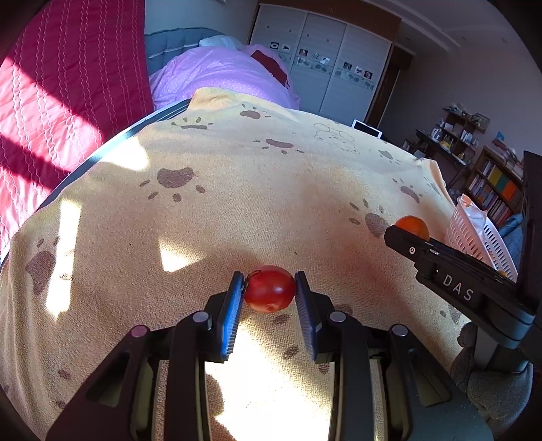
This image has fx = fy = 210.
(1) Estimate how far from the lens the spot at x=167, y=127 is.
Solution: 0.278 m
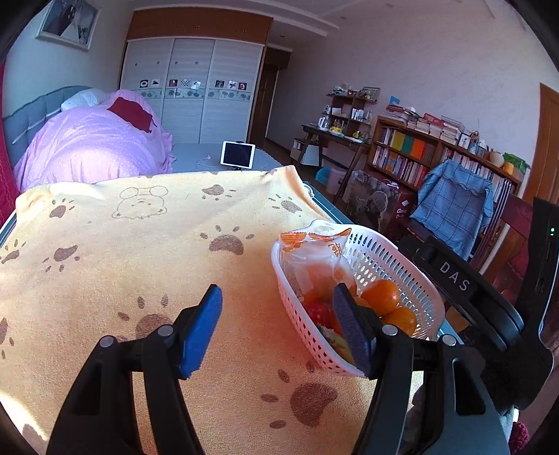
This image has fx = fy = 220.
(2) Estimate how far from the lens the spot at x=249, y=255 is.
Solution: 0.274 m
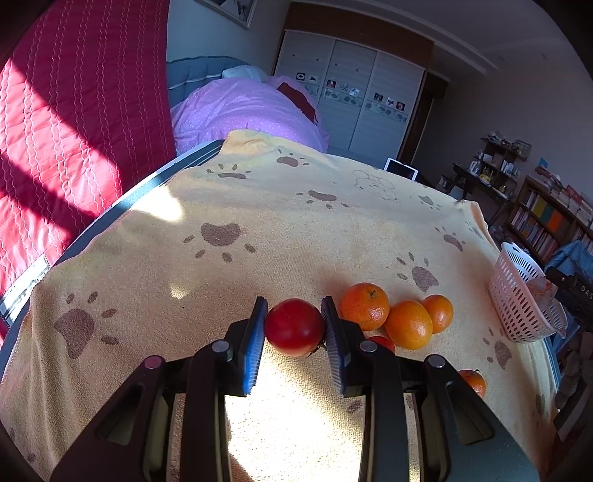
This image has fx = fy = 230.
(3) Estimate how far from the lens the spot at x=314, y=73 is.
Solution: 2.884 m
